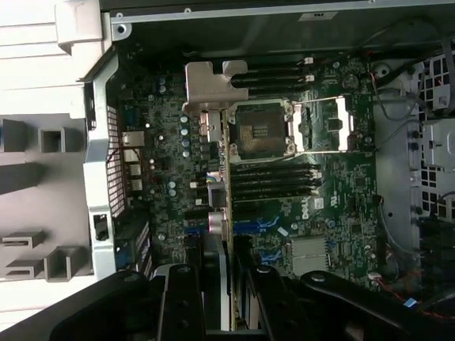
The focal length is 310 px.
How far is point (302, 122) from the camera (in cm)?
37.4
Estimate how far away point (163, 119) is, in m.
0.376
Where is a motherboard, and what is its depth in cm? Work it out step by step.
Position in the image: (283, 168)
Edges: (129, 181), (375, 172)
Apparent size = √((375 − 129)² + (181 − 172)²) = 246 px
Actual size ≈ 30.2 cm
Distance from the camera = focal length × actual size ÷ apparent size = 310 × 30.2 ÷ 246 = 38.1 cm
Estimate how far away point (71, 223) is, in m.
0.395
